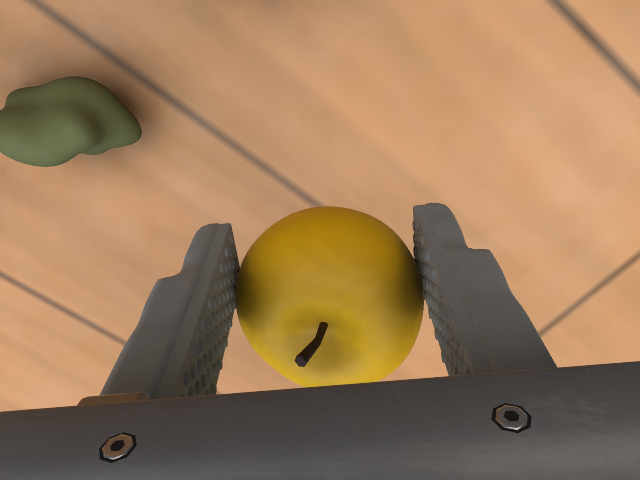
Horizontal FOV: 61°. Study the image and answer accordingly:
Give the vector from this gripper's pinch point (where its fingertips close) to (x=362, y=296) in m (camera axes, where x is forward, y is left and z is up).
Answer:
(-0.030, -0.009, -0.013)

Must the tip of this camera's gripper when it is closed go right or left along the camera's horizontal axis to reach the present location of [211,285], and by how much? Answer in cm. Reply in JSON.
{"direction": "left", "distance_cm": 2.7}

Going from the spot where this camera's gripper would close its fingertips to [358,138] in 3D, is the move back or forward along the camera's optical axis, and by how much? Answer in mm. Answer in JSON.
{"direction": "forward", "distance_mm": 79}

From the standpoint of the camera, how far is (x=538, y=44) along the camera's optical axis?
0.223m

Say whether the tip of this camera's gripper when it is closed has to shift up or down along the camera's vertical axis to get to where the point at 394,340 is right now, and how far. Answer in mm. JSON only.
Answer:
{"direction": "down", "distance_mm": 25}

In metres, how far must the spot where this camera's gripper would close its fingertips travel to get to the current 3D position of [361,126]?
0.094

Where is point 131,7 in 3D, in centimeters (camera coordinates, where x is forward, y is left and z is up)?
(21.8, 7.5, 9.3)

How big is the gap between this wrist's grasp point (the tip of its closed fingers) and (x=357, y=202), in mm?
98

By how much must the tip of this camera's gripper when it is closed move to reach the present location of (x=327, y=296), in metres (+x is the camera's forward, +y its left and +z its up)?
(-0.030, 0.000, -0.013)

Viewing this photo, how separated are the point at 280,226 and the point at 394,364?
4.8cm

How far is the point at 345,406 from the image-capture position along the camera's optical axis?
73 millimetres

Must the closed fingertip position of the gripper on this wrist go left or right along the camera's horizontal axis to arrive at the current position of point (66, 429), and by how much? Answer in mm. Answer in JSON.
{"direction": "left", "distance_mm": 36}

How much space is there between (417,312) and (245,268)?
0.047 m

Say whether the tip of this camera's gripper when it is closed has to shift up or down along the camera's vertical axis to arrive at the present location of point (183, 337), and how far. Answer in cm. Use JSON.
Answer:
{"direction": "down", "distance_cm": 1.9}

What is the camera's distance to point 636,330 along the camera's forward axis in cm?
29.3

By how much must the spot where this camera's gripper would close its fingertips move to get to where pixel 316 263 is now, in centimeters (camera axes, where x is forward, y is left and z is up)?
(-3.0, 0.2, -0.5)

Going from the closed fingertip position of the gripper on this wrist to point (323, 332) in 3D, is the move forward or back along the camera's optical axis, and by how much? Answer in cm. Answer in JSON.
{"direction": "back", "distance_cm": 2.0}

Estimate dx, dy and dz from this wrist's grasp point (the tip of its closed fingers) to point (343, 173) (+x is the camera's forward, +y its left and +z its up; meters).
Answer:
(0.087, -0.009, 0.032)

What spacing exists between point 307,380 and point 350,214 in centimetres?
4.8

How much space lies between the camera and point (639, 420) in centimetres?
6.6
